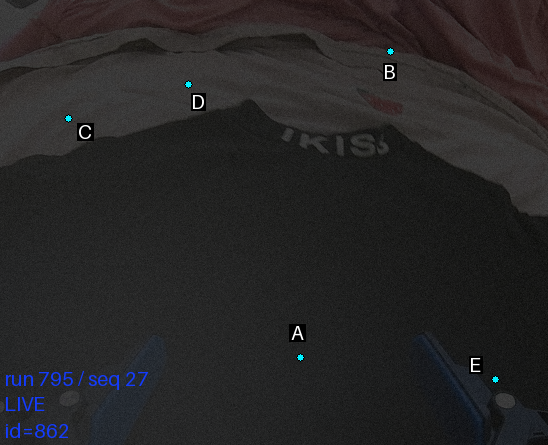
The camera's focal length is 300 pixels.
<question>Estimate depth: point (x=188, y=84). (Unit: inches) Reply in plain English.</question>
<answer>Around 11.2 in.</answer>
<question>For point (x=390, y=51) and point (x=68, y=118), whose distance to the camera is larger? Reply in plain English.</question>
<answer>Point (x=390, y=51) is more distant.</answer>
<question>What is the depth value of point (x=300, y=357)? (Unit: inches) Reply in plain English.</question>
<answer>About 4.6 in.</answer>
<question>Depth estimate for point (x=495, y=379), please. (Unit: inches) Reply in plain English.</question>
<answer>It's 4.4 in away.</answer>
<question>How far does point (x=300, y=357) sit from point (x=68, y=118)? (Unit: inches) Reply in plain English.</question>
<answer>Straight line: 11.3 in.</answer>
